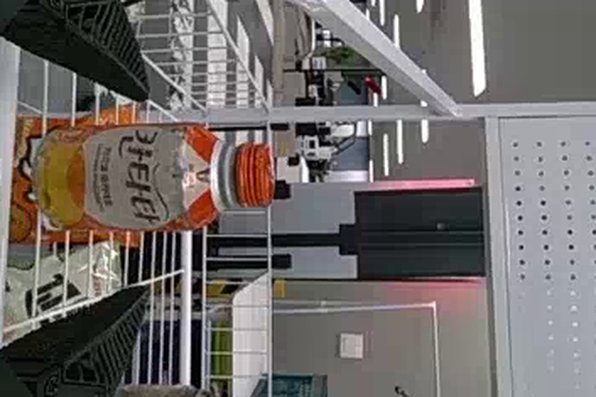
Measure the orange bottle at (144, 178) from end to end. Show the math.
True size ≈ 13.0 cm
Edge pixels: (34, 178), (272, 178)
Size in pixels = 272 - 34 = 238 px
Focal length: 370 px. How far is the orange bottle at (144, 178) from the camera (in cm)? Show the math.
Distance from the camera = focal length · true size / size in pixels = 370 · 13.0 / 238 = 20.2 cm
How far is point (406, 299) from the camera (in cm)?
196.2
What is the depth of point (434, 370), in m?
1.886
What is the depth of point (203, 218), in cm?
21.0
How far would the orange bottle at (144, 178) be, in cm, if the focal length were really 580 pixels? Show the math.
Distance from the camera = focal length · true size / size in pixels = 580 · 13.0 / 238 = 31.7 cm
